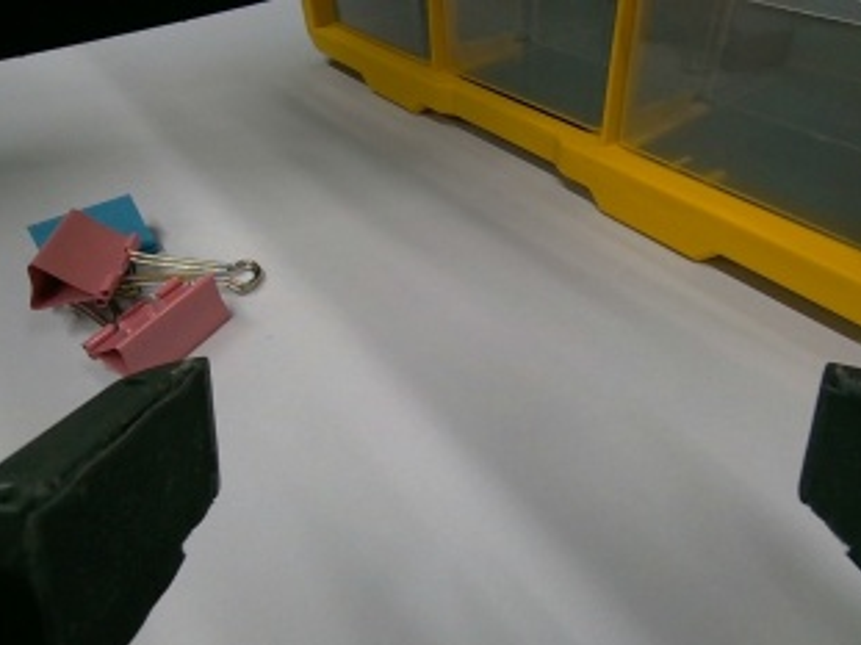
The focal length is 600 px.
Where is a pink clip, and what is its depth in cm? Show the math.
Pixel: (164, 325)
Edge pixels: (110, 366), (216, 290)
Span in pixels = √((216 − 110)² + (366 − 290)²) = 130 px
Physical span ≈ 4.3 cm
Distance from the camera = focal length × physical span / span in pixels = 600 × 4.3 / 130 = 19.8 cm
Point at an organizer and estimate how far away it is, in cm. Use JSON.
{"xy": [793, 131], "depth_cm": 19.4}
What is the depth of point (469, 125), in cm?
33.0
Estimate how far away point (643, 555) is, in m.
0.15
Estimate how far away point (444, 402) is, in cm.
18.9
